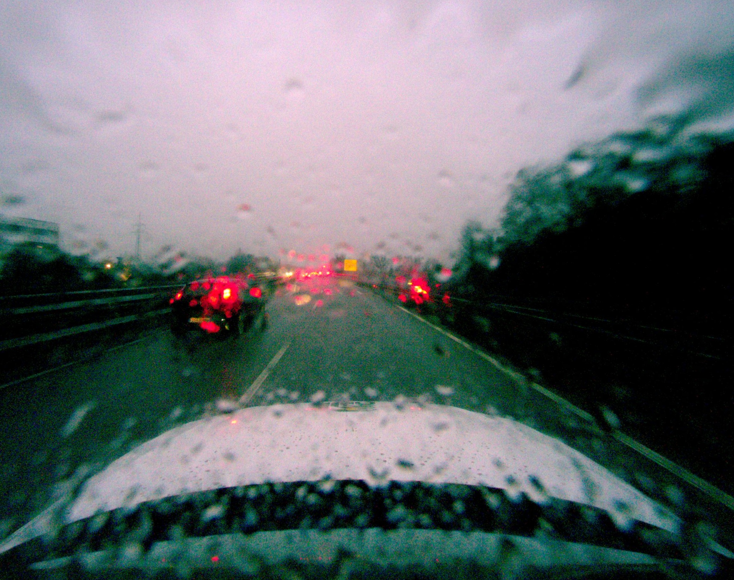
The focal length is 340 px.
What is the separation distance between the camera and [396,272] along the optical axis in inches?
2999

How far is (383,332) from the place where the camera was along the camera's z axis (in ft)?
28.7

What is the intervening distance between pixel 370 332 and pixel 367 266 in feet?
200

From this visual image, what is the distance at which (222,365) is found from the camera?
5.79 m

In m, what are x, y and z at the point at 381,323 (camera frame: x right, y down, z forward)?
(0.41, 0.98, 10.39)

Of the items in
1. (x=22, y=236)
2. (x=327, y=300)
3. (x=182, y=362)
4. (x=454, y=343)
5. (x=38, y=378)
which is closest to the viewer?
(x=38, y=378)

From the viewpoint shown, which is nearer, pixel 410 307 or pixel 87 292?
pixel 87 292

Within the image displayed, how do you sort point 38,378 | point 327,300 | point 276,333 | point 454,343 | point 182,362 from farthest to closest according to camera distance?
point 327,300 → point 276,333 → point 454,343 → point 182,362 → point 38,378

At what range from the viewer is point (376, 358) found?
635 cm

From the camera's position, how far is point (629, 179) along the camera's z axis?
28.5 metres

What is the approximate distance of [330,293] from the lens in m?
69.1

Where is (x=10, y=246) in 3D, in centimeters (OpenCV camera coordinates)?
(-8036, -949, 7130)

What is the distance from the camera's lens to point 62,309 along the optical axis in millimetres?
7613

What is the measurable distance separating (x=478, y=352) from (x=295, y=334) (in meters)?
4.28

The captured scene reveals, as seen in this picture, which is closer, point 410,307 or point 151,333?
point 151,333

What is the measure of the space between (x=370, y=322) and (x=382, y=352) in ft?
12.4

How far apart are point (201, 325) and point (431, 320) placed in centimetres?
665

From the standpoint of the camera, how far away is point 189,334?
6624 millimetres

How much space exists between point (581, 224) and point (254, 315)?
137 feet

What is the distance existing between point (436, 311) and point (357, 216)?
57.3 metres

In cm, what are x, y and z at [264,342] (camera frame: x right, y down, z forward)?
(-228, 113, 749)

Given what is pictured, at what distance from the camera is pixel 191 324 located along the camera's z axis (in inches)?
260

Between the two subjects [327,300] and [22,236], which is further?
[22,236]
